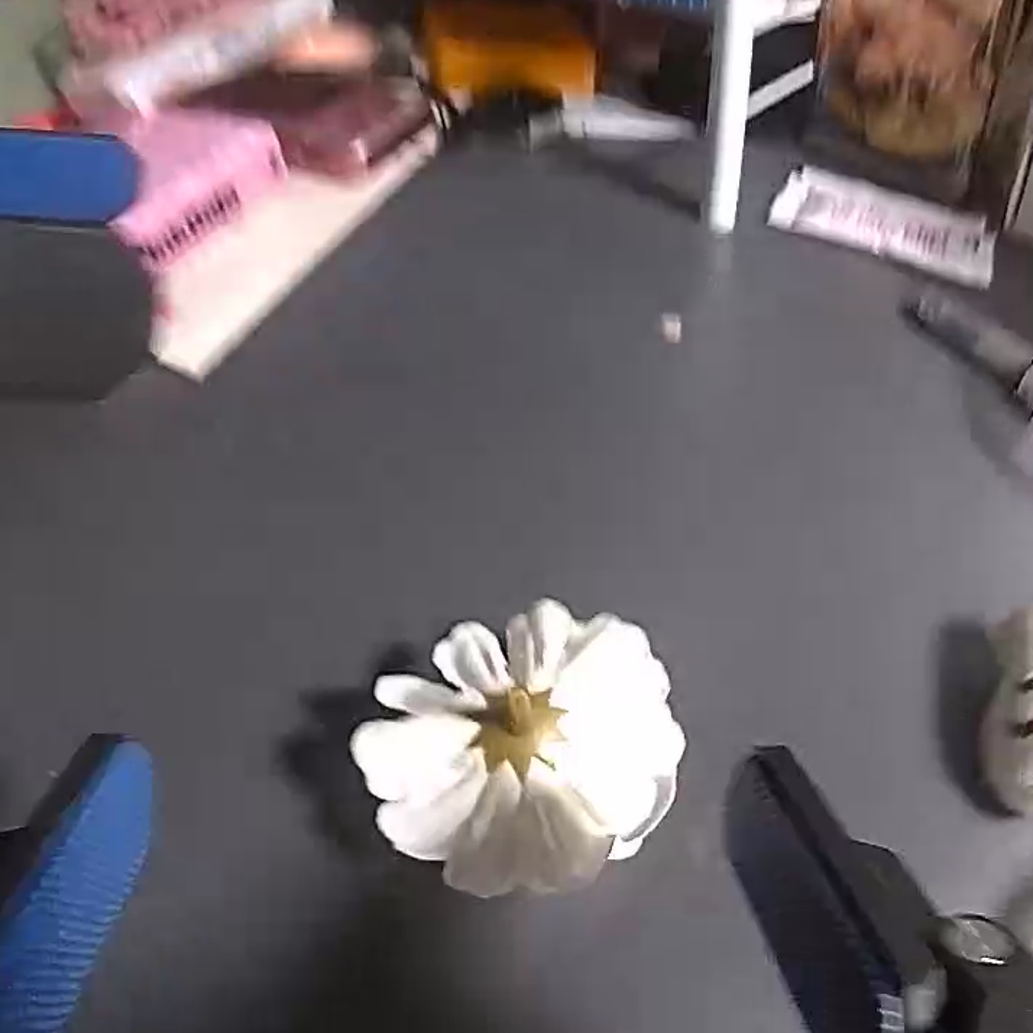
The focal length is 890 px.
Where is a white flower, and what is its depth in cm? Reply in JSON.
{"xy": [538, 767], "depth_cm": 14.6}
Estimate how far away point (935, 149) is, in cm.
28.8
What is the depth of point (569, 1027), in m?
0.138
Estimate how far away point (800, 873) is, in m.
0.087
